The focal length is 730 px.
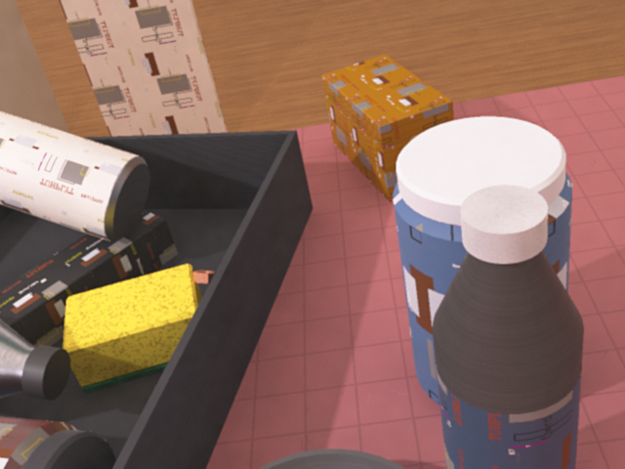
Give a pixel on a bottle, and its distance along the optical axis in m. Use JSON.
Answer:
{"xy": [508, 342], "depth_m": 0.265}

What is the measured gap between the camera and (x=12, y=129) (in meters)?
0.53

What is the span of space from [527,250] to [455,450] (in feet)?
0.36

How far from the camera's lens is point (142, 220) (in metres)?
0.58

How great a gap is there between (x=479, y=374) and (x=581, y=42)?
85.53 inches

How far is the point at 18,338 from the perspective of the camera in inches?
17.11

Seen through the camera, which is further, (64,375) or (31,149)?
(31,149)

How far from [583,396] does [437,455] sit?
0.09 m

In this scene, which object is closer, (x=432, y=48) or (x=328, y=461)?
(x=328, y=461)

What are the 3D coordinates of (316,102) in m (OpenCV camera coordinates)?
(0.013, -0.395, 2.190)

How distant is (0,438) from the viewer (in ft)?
1.16

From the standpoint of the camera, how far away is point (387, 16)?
2659 mm

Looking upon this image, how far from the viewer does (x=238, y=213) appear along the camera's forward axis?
626mm

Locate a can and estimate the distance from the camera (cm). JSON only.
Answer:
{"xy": [54, 175], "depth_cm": 51.6}

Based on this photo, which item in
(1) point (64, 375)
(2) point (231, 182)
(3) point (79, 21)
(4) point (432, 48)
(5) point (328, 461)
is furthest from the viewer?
(4) point (432, 48)

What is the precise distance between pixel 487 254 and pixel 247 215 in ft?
0.85

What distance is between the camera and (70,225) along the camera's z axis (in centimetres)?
53.4

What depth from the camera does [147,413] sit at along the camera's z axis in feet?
1.19

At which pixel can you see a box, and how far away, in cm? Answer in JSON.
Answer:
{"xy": [380, 115], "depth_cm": 57.7}

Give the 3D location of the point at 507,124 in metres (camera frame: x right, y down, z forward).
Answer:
(0.100, -0.056, 0.375)
